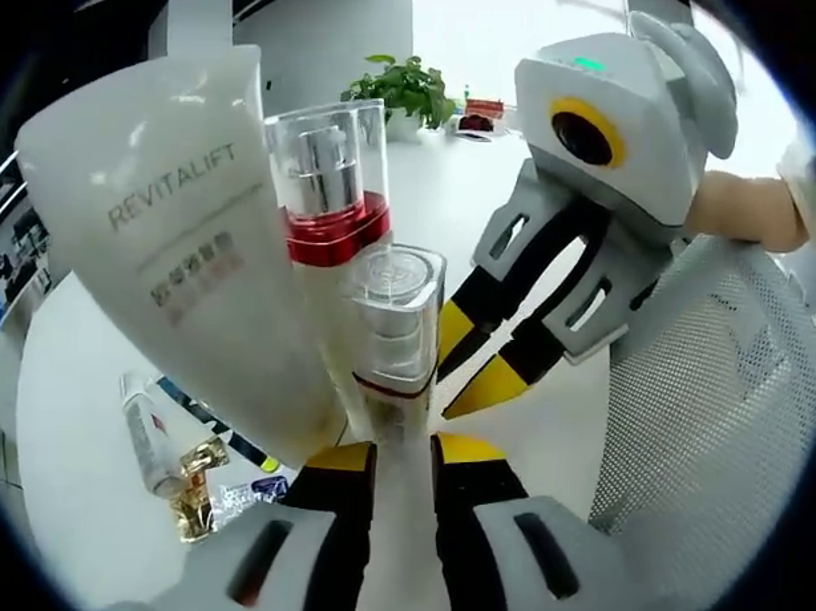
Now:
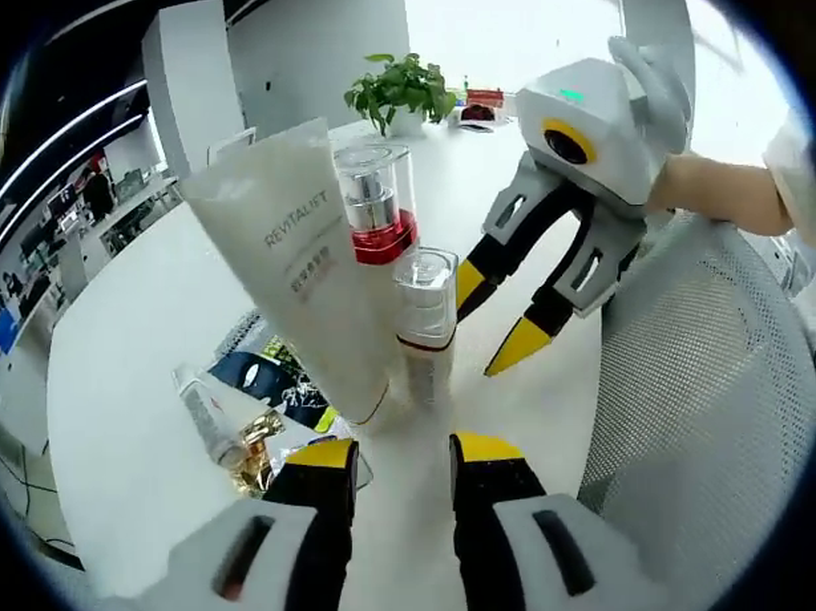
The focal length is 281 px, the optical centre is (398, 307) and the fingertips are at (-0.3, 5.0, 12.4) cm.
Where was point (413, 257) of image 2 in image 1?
[379, 257]
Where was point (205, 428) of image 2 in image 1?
[142, 451]
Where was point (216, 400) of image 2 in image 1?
[159, 418]
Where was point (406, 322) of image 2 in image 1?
[365, 356]
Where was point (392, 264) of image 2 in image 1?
[346, 268]
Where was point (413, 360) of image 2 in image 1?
[377, 404]
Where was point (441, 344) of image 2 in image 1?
[413, 390]
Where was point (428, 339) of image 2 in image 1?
[395, 381]
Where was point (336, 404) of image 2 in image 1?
[268, 450]
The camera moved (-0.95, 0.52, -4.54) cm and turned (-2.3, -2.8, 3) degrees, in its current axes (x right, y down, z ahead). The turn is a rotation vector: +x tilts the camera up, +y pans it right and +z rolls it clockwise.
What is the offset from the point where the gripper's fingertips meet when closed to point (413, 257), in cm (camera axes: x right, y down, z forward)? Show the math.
In image 1: (379, 257)
Lens distortion: small
Without the rotation = (379, 257) rotated by (2.3, 2.8, -3) degrees = (390, 246)
Parallax in x = 390 − 413 = -23 px
Pixels from centre = 390 − 398 = -8 px
Depth = (focal length × move right − pixels from centre × move ahead) ÷ parallax = (281 × (-0.95) − (-8) × (-4.54)) ÷ (-23) = (-266.95 − 36.32) ÷ (-23) = -303.27 ÷ (-23) = 13.2 cm
Right of the camera = (x − centre x) × depth ÷ focal length = (413 − 398) × 13.2 ÷ 281 = 0.7 cm
Down from the camera = (y − centre y) × depth ÷ focal length = (257 − 307) × 13.2 ÷ 281 = -2.3 cm
From the fingertips = (right, down, depth) − fingertips = (0.7, -2.3, 13.2) − (-0.3, 5.0, 12.4) = (1.0, -7.3, 0.8) cm
Between the fingers? no
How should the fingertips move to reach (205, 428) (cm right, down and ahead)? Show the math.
In image 1: (142, 451)
Lens distortion: too large to triangulate
Depth ≈ 16.0 cm
Right of the camera ≈ -14.6 cm
Down from the camera ≈ 9.1 cm
From the fingertips = (right, down, depth) − fingertips = (-14.6, 9.1, 16.0) − (-0.3, 5.0, 12.4) = (-14.3, 4.1, 3.6) cm
Between the fingers? no
